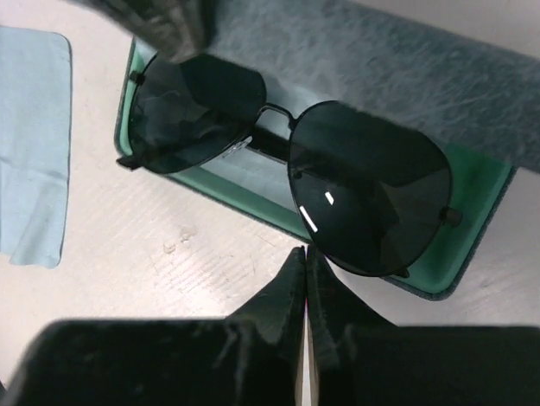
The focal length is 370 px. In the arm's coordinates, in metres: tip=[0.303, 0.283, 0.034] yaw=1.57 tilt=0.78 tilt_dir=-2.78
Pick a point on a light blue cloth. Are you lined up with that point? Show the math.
Light blue cloth: at (5, 64)
Spot straight below the gripper: (312, 240)
Error right in the picture ≈ -0.180 m
Error up in the picture ≈ 0.086 m
Picture right, in the arm's axes = (cos(yaw), sin(yaw)) = (cos(1.57), sin(1.57)) = (0.001, 1.000)
Picture up, in the arm's axes = (-sin(yaw), cos(yaw)) = (-1.000, 0.001)
Move = error right × picture right + error up × picture up = -0.180 × (0.001, 1.000) + 0.086 × (-1.000, 0.001) = (-0.086, -0.180) m
Target = tip + move = (0.303, 0.283) + (-0.086, -0.180) = (0.217, 0.103) m
Distance to move = √((-0.086)² + (-0.180)²) = 0.199 m
Lined up (within 0.02 m)? 0.199 ≥ 0.02, so no
